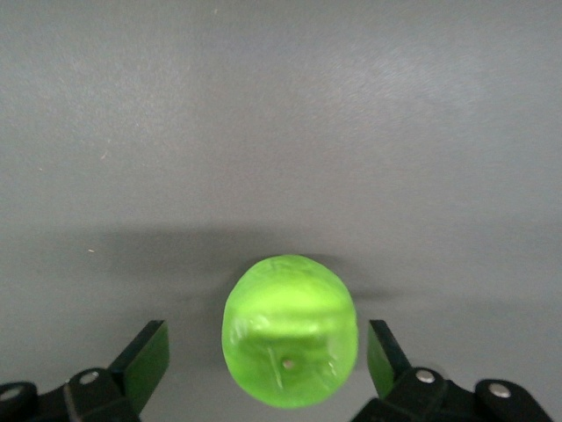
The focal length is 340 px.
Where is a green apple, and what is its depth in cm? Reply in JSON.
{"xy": [290, 323], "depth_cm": 15.8}
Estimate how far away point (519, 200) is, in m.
0.217
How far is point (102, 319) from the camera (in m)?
0.234
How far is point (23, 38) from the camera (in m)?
0.209
